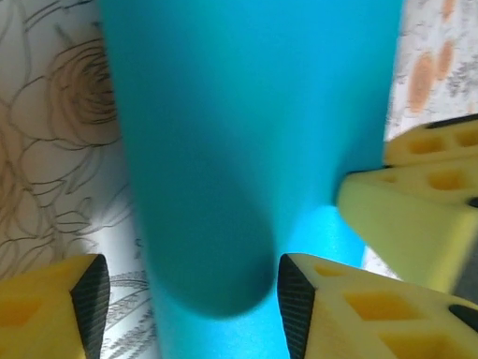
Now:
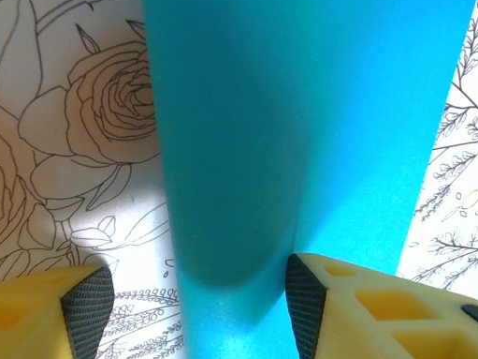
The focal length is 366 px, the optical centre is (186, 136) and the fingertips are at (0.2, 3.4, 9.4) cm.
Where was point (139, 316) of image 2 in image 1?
[118, 305]
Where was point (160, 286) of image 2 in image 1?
[133, 268]
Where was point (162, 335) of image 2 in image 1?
[139, 324]
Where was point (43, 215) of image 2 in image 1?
[29, 201]
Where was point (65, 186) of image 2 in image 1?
[48, 169]
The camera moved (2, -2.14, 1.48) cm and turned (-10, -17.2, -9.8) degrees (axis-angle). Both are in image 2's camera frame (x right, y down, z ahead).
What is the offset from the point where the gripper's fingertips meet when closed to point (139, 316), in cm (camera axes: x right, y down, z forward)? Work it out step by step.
Match in image 1: (118, 305)
Lens distortion: small
With the camera's turn undone = (118, 305) rotated by (10, 17.2, 9.8) degrees = (209, 226)
Parallax in y = 226 - 316 = -90 px
Pixels from centre = 226 - 136 = 90 px
Depth = (focal length * move down - pixels from centre * move ahead) / parallax = (366 * (-2.14) - 90 * 1.48) / (-90) = (-783.24 - 133.2) / (-90) = -916.44 / (-90) = 10.2 cm
Right of the camera = (x - centre x) * depth / focal length = (139 - 186) * 10.2 / 366 = -1.3 cm
Down from the camera = (y - centre y) * depth / focal length = (316 - 136) * 10.2 / 366 = 5.0 cm
From the fingertips = (right, down, depth) - fingertips = (-1.3, 5.0, 10.2) - (0.2, 3.4, 9.4) = (-1.5, 1.6, 0.8) cm
If I closed now, would that point be between the fingertips? maybe
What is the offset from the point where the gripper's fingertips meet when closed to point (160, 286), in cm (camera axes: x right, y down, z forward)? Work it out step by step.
Match in image 1: (133, 268)
Lens distortion: small
With the camera's turn undone = (133, 268) rotated by (10, 17.2, 9.8) degrees = (228, 198)
Parallax in y = 198 - 286 = -88 px
Pixels from centre = 198 - 136 = 62 px
Depth = (focal length * move down - pixels from centre * move ahead) / parallax = (366 * (-2.14) - 62 * 1.48) / (-88) = (-783.24 - 91.76) / (-88) = -875 / (-88) = 9.9 cm
Right of the camera = (x - centre x) * depth / focal length = (160 - 186) * 9.9 / 366 = -0.7 cm
Down from the camera = (y - centre y) * depth / focal length = (286 - 136) * 9.9 / 366 = 4.1 cm
From the fingertips = (right, down, depth) - fingertips = (-0.7, 4.1, 9.9) - (0.2, 3.4, 9.4) = (-0.9, 0.7, 0.5) cm
If I closed now, would that point be between the fingertips? yes
